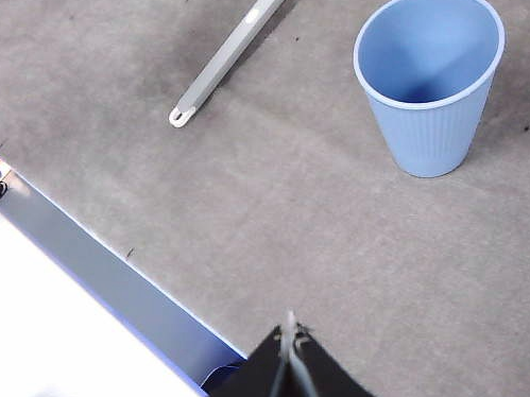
How far forward until the jaws are level with the ribbed blue plastic cup near <428, 50>? I need it in inches.
Answer: approx. 8.5 inches
The gripper should point straight at the ribbed blue plastic cup near <428, 50>. How far must it move in each in-plane direction? I need it in inches.
Answer: right by 3.5 inches; up by 3.1 inches
